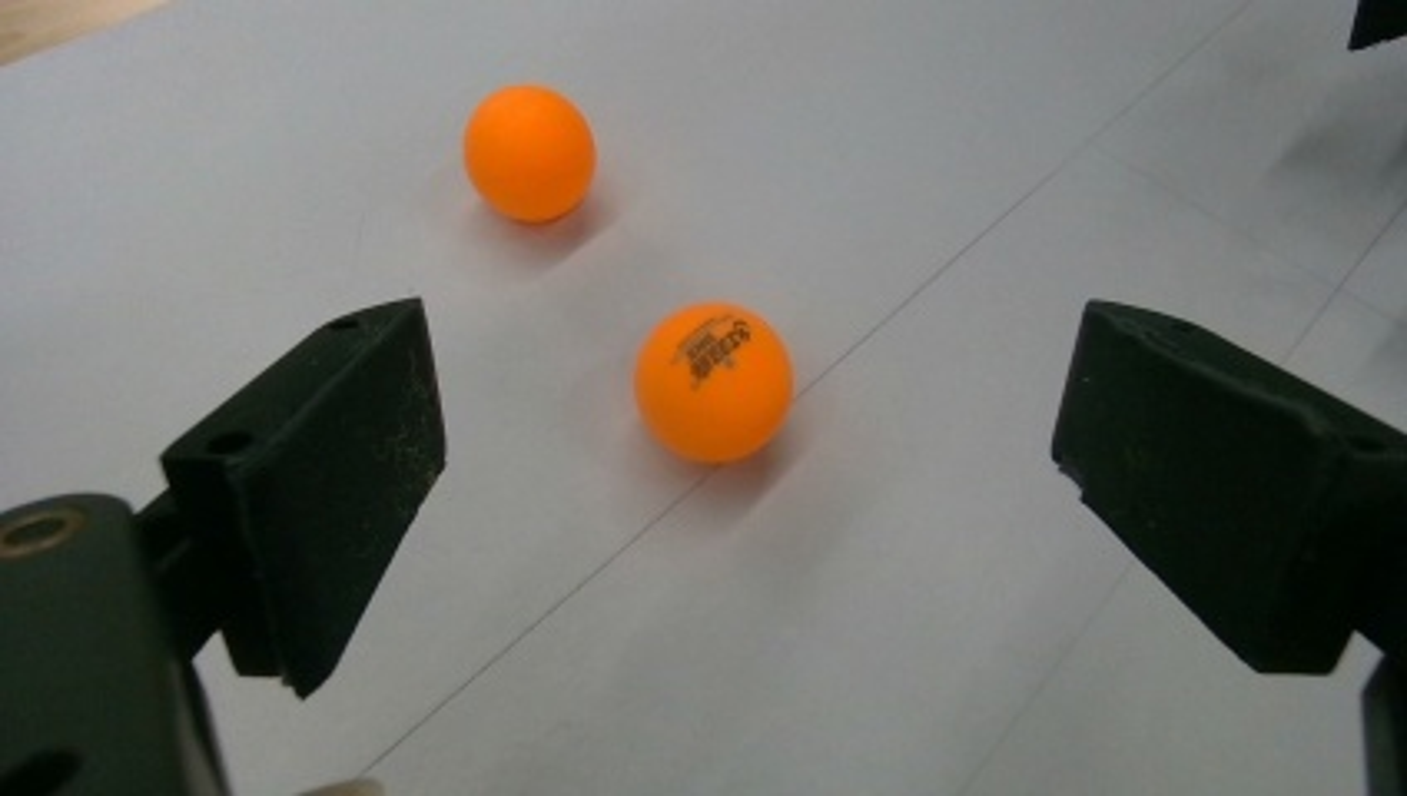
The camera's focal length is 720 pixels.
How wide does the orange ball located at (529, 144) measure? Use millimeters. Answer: About 37 mm, judging by the image.
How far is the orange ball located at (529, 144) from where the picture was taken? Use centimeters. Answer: Maybe 20.8 cm.
